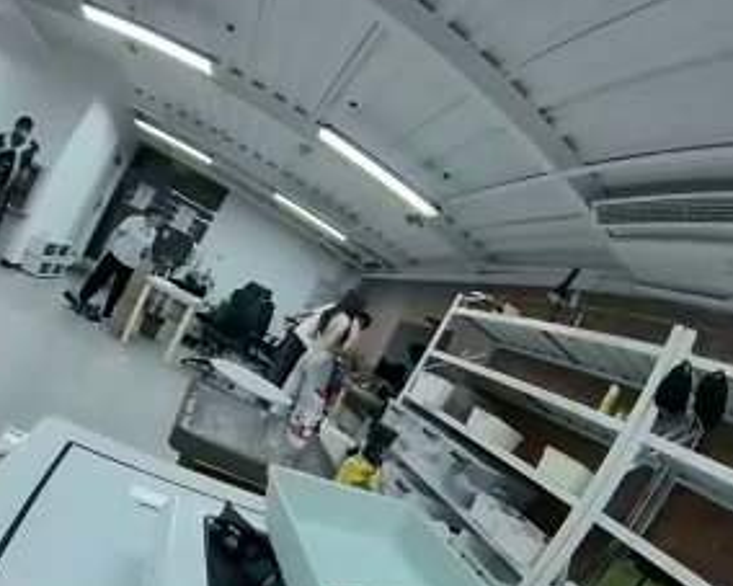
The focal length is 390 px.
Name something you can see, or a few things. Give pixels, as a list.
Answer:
- pan (360,525)

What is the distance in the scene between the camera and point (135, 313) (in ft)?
11.879

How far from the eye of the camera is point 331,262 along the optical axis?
213.79 inches

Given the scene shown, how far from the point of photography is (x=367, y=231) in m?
5.409

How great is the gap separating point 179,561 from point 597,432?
266.8 cm

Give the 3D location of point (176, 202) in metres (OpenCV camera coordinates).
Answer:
(-2.517, -1.327, 5.095)

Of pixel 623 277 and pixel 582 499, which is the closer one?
pixel 582 499

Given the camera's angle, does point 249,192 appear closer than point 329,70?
No

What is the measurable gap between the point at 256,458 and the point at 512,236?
370.9 cm

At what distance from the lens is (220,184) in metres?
5.247

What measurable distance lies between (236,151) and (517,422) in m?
4.623

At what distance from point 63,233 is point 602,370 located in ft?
20.048

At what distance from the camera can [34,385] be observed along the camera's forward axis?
186.0cm

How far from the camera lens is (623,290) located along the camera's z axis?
279.0 cm

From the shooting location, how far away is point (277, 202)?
5240mm

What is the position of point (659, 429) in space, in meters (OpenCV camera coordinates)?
(1.689, 0.666, 1.872)

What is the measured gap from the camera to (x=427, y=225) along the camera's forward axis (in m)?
4.421

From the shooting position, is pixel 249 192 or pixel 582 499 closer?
pixel 582 499
